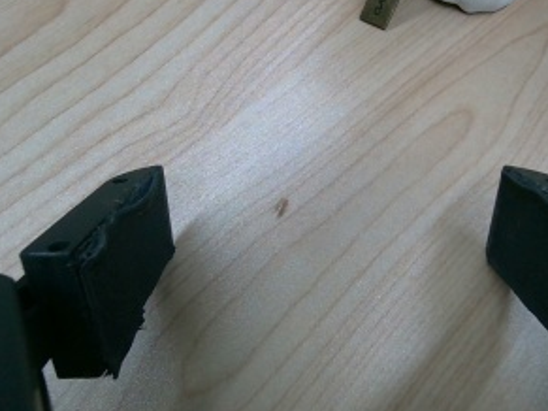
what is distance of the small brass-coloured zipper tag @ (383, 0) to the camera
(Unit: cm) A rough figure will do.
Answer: Roughly 13 centimetres from the viewpoint.
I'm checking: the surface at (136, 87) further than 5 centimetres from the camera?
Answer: yes
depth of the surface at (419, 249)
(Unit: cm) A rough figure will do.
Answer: About 10 centimetres.
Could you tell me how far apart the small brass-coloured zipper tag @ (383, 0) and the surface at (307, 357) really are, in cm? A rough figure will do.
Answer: Somewhere around 11 centimetres.
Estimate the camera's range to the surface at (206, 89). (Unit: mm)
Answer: It's about 125 millimetres away.
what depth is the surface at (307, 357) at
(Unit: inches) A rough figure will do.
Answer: 4 inches.
